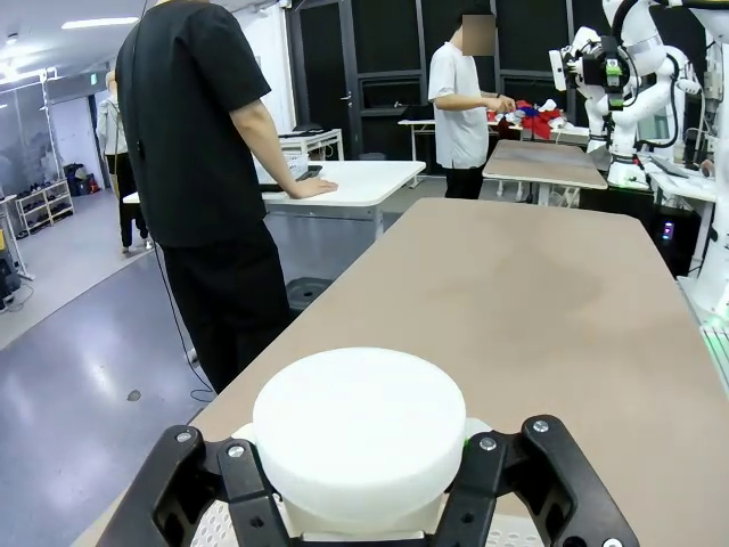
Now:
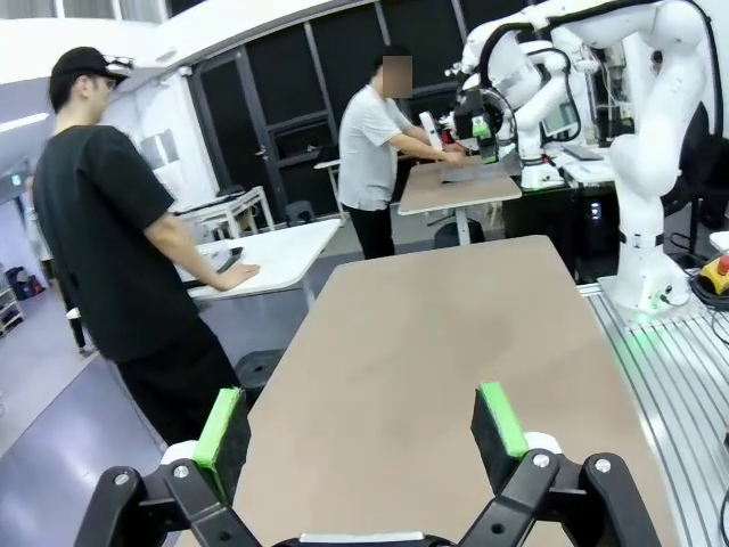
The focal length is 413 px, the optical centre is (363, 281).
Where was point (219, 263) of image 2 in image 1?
[295, 175]
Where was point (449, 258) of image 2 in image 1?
[540, 213]
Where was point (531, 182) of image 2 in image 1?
[617, 179]
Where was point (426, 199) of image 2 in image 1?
[511, 169]
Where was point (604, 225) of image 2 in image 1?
[673, 247]
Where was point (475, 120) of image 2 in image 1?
[609, 62]
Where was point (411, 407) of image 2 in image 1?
[496, 333]
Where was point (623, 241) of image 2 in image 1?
[714, 239]
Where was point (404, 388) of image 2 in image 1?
[489, 313]
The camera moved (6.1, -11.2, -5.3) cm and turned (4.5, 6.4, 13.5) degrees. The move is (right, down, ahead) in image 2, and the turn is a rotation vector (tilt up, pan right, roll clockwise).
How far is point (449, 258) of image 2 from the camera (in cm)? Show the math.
Same point in image 1: (540, 213)
Lens distortion: too large to triangulate
Estimated depth ~ 103.2 cm
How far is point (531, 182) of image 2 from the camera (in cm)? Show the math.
Same point in image 1: (617, 179)
Lens distortion: too large to triangulate
Estimated depth ~ 182.3 cm
